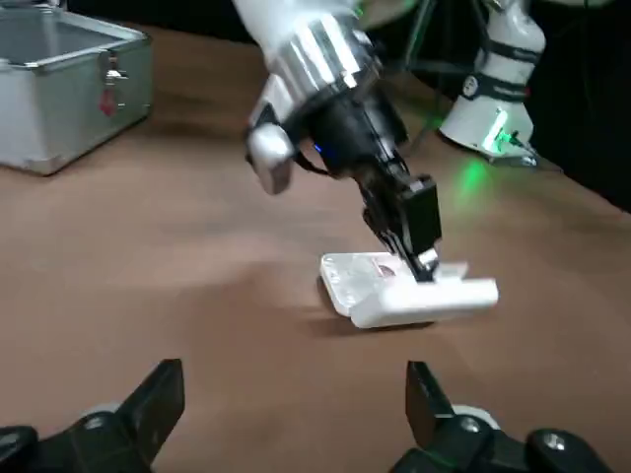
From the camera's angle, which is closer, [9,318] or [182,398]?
[182,398]

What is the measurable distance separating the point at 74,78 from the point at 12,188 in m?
0.136

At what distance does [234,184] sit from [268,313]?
0.736 feet

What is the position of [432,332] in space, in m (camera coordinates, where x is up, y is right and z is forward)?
(-0.086, 0.109, 0.360)

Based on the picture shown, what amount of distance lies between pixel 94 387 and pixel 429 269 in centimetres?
25.2

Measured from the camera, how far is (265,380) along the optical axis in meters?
0.283

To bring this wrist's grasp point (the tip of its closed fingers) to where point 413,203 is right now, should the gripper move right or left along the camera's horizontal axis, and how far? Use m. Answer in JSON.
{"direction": "right", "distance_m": 0.076}

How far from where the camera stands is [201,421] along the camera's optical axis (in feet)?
0.821

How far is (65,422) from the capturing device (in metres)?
0.232

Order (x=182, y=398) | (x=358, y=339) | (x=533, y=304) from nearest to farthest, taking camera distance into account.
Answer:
(x=182, y=398) → (x=358, y=339) → (x=533, y=304)

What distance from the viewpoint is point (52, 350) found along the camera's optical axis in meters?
0.267

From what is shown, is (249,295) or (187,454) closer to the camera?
(187,454)

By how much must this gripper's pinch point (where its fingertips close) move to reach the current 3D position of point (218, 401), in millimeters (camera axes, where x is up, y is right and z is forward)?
(-60, -60, 107)

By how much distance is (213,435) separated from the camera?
9.64 inches

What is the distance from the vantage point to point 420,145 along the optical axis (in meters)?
0.780

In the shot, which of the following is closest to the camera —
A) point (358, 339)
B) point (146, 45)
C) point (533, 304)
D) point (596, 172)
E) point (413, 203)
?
point (413, 203)

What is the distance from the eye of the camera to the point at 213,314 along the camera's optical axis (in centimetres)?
32.3

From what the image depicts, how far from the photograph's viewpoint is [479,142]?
0.795 meters

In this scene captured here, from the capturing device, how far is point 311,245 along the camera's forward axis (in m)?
0.428

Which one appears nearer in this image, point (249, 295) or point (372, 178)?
point (372, 178)

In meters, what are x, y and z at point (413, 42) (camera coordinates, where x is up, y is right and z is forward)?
(0.704, 0.340, 1.341)

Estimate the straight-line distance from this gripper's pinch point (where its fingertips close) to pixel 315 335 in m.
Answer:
0.175

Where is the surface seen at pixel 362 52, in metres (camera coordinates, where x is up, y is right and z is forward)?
(0.132, 0.031, 0.265)

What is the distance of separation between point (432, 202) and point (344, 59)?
11.7cm

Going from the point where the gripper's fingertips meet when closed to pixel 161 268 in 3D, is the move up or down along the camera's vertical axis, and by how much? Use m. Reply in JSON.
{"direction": "up", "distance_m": 0.026}

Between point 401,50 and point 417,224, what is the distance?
1300 mm

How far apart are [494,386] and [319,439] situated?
0.163 meters
